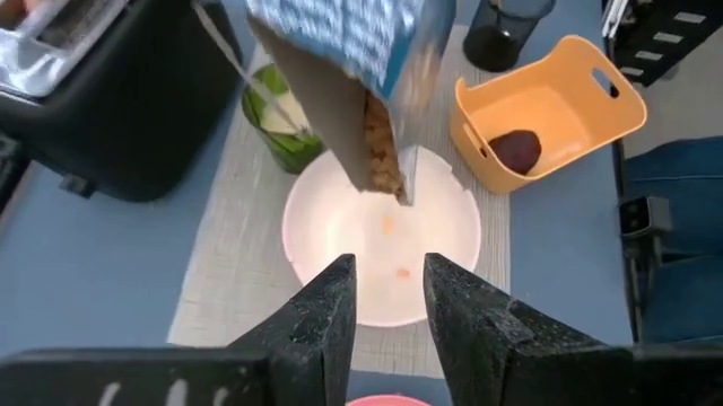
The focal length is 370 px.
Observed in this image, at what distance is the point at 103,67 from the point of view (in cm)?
29.1

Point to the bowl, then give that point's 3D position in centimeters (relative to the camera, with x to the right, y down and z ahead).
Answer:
[384,244], at (2.3, 4.4, 41.9)

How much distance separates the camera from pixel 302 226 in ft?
1.190

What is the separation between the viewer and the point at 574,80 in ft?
1.577

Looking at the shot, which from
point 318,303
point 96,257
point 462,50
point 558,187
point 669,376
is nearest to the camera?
point 669,376

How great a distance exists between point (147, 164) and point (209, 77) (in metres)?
0.125

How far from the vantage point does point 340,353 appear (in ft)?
0.248

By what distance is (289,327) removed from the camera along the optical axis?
0.063 m

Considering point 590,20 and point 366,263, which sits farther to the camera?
point 590,20

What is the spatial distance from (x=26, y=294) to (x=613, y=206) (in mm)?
689

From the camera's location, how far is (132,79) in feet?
1.048

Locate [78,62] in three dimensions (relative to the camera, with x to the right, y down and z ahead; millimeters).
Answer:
(-226, -113, 286)

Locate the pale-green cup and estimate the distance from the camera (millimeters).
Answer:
[280,113], 382 millimeters

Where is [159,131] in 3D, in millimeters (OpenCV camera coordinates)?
(-211, -77, 373)

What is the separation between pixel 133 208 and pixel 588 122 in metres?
0.585

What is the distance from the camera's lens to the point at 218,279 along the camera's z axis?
1.323ft

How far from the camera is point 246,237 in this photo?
421 millimetres

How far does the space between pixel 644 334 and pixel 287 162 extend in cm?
45.3

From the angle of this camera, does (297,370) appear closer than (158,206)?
Yes
